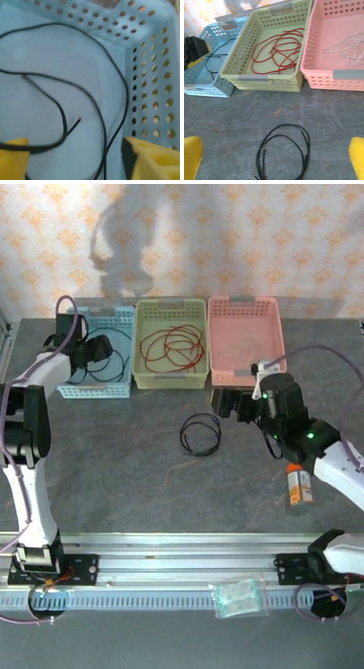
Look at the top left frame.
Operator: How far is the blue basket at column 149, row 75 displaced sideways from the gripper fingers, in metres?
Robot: Right 0.090 m.
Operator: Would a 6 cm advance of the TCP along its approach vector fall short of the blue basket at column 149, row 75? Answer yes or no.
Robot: Yes.
